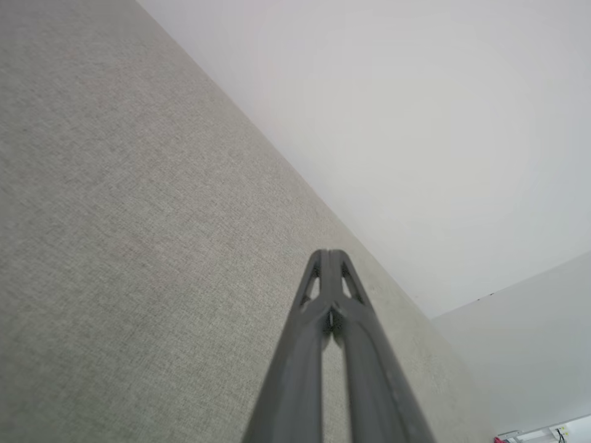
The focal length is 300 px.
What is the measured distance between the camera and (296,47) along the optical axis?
51.0 centimetres

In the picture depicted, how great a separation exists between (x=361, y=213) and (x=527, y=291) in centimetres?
52.1

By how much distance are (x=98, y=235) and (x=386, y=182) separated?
0.545 meters

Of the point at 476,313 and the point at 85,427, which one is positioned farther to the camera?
the point at 476,313

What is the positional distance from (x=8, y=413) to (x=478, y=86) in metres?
0.656

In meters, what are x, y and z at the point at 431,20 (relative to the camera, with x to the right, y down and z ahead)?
(0.218, -0.326, 0.458)

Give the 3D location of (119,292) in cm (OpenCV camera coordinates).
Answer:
(-9.6, 3.9, 17.9)

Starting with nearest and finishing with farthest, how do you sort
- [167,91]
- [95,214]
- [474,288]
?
[95,214], [167,91], [474,288]

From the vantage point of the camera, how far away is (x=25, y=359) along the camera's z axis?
0.464 ft

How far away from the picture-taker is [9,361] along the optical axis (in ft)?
0.451

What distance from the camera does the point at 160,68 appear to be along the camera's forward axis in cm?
32.7

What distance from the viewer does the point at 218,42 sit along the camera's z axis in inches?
20.42

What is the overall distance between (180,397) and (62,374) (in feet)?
0.187

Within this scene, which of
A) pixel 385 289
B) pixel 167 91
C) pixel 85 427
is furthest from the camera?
pixel 385 289

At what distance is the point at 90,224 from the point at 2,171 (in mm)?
48

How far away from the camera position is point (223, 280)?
23.1 centimetres

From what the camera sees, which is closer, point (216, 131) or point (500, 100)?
point (216, 131)

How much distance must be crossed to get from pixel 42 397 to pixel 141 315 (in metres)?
0.053

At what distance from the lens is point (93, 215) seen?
0.625 ft

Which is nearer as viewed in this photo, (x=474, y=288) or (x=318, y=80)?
(x=318, y=80)

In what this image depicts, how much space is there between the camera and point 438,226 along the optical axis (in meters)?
0.676

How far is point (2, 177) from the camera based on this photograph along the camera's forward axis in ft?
0.548

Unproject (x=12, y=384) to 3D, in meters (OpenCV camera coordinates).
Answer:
(-0.117, 0.068, 0.135)
